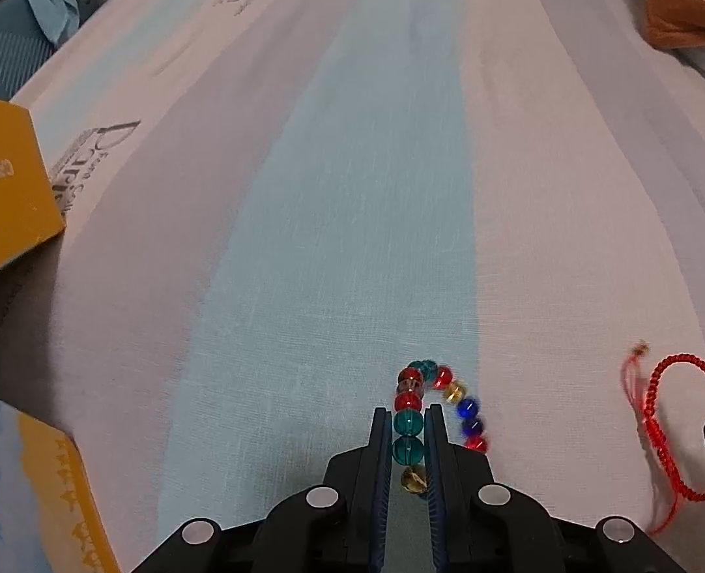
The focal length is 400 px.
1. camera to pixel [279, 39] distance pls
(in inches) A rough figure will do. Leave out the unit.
17
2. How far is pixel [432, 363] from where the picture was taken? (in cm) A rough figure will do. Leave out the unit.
18
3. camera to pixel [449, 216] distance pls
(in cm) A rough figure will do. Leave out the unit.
24
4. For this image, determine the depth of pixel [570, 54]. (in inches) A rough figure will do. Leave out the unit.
16
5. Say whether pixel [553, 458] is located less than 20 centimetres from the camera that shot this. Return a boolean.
true
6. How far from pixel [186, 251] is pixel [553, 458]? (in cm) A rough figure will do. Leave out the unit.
24
